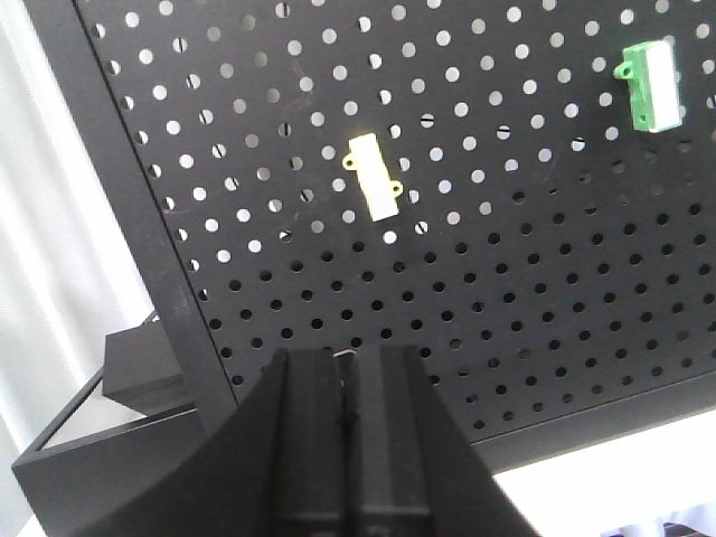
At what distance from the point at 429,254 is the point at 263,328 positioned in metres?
0.088

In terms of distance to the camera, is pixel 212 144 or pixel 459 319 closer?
pixel 212 144

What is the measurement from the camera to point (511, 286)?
0.882ft

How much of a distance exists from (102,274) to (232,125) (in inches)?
34.84

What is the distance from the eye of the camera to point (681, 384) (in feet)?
0.937

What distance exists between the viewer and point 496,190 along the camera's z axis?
25.7 cm

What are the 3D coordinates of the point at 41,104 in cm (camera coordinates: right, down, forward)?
(-51.7, -23.6, 94.4)

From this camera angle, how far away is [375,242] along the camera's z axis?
0.859 ft

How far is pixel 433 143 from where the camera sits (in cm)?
25.1

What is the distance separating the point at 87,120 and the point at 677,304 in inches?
11.48

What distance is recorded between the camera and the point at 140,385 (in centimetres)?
32.2

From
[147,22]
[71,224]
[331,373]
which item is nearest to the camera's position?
[331,373]

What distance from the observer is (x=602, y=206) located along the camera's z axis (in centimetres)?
26.1

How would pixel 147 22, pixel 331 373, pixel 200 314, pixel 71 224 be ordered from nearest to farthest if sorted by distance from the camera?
pixel 331 373
pixel 147 22
pixel 200 314
pixel 71 224

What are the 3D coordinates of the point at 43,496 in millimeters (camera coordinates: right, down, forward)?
(-176, 147, 322)

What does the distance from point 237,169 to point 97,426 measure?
0.198m

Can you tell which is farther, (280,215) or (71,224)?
(71,224)

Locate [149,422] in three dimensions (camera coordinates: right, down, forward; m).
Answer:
(-0.113, 0.103, 0.319)

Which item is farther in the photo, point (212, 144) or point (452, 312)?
point (452, 312)

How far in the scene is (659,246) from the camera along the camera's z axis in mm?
267

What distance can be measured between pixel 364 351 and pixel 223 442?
0.034 meters

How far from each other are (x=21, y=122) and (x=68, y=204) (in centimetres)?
15.4

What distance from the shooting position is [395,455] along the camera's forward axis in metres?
0.077
